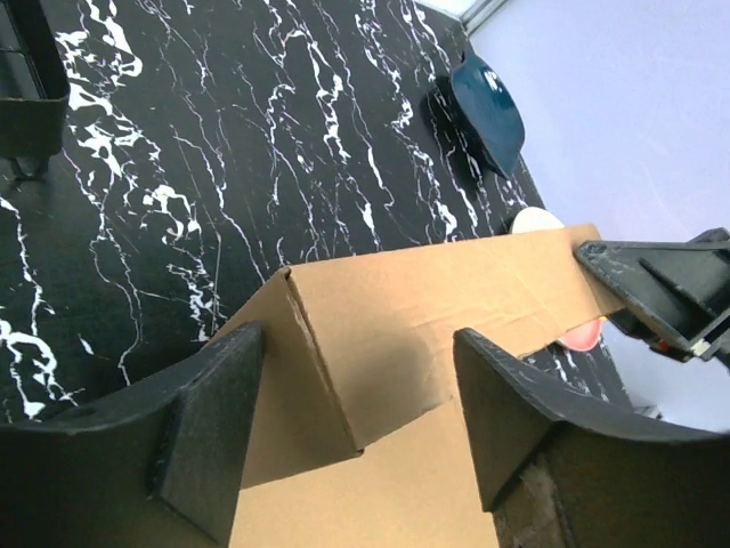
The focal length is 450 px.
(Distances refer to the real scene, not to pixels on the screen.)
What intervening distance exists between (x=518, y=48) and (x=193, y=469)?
843 mm

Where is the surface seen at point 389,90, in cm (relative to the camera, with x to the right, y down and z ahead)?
(2.8, -22.9, 54.1)

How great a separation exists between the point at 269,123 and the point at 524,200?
41.5cm

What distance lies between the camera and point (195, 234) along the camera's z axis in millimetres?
319

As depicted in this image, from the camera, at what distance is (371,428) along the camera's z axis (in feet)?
0.434

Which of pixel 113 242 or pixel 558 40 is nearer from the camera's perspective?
pixel 113 242

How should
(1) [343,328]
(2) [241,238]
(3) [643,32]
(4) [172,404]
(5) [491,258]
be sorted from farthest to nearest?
1. (3) [643,32]
2. (2) [241,238]
3. (5) [491,258]
4. (1) [343,328]
5. (4) [172,404]

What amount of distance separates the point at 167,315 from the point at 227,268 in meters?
0.056

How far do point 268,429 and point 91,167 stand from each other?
23.4 centimetres

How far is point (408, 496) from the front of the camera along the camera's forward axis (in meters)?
0.352

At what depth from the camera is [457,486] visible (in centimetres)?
38.7

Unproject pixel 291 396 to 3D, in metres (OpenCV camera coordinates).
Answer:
(-0.024, 0.038, 0.144)

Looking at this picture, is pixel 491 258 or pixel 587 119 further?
pixel 587 119

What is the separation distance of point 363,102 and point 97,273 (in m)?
0.341

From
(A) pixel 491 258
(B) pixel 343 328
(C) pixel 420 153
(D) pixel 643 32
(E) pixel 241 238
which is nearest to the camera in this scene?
(B) pixel 343 328

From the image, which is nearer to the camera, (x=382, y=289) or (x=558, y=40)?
(x=382, y=289)

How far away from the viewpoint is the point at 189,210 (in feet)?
1.057

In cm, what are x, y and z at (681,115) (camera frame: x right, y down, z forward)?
(43.5, -22.4, 60.7)

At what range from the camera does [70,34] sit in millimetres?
312

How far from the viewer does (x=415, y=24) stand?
64.6cm

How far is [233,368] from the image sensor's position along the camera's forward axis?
11.2 cm

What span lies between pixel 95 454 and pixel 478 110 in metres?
0.662

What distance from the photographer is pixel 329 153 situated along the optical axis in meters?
0.435
